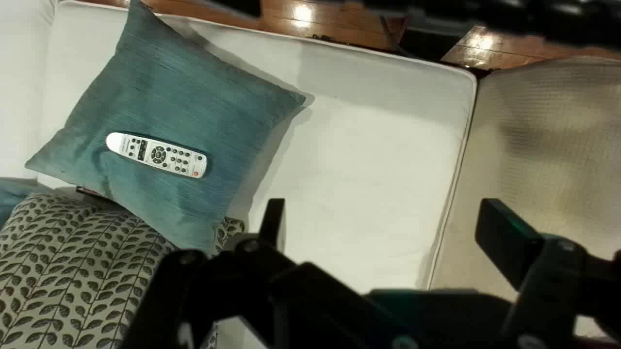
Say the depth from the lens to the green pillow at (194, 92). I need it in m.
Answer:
0.616 meters
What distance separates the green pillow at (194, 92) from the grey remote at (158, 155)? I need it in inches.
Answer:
4.9 inches
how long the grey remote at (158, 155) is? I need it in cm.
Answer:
17.0 centimeters
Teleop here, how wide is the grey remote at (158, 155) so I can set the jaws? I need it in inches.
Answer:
1.8 inches
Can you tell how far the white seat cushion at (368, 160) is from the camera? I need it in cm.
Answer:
71.6 centimeters
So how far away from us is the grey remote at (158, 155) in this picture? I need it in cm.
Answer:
60.0 centimeters
